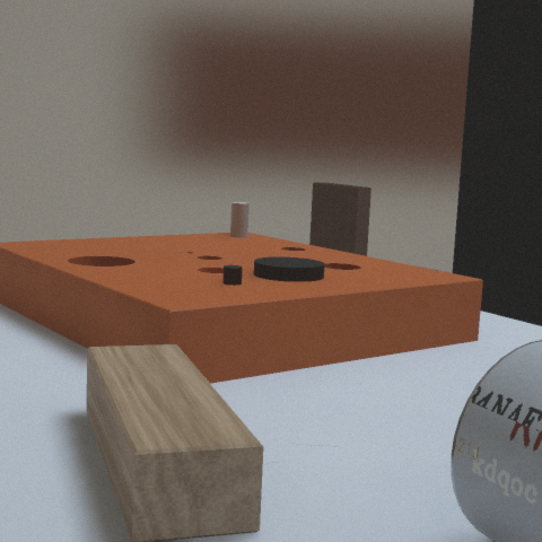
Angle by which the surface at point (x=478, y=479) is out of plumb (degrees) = 5
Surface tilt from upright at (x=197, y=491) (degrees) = 0
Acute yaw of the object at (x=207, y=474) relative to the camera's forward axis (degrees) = 18
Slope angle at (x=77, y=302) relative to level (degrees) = 90
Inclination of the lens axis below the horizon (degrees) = 9
